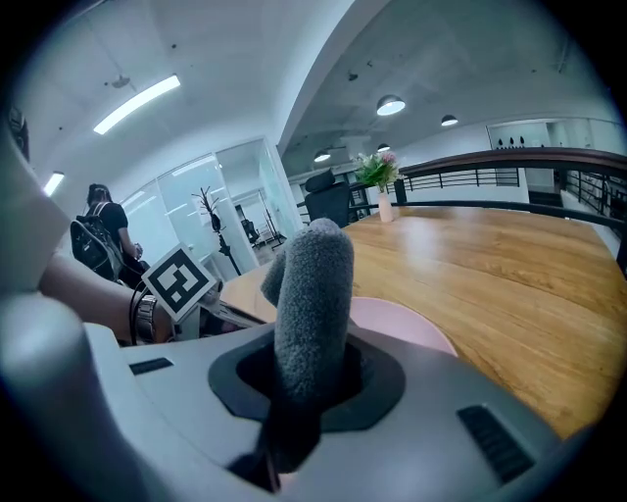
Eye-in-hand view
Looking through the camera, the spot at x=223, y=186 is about 222.0 cm away.
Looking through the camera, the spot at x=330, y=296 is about 6.3 cm away.
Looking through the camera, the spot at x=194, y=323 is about 12.2 cm away.
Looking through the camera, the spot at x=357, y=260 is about 40.0 cm away.
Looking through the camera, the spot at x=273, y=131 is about 225.7 cm away.
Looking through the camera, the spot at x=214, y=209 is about 214.5 cm away.
